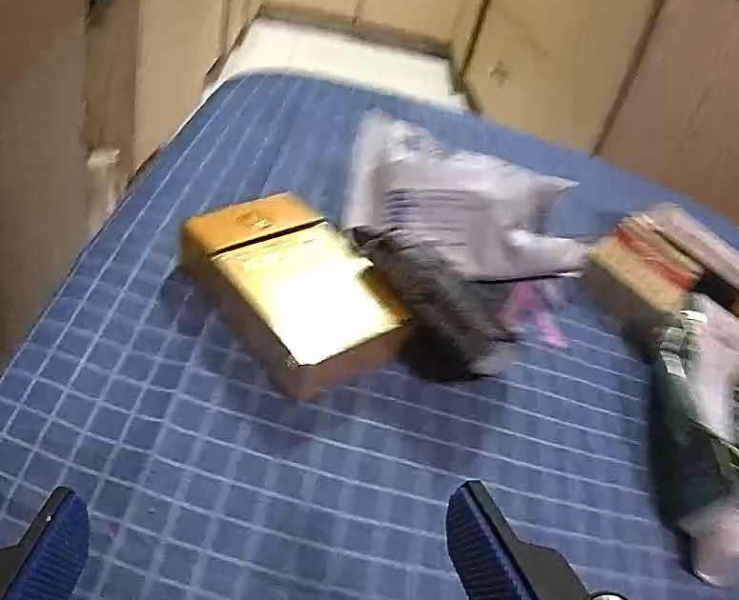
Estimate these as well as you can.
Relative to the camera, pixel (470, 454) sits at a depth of 8.4 in.
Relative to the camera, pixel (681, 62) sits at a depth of 33.3 in.
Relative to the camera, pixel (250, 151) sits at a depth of 13.1 in.
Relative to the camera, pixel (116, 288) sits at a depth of 8.9 in.
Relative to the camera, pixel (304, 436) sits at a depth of 7.9 in.
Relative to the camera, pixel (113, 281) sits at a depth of 9.0 in.
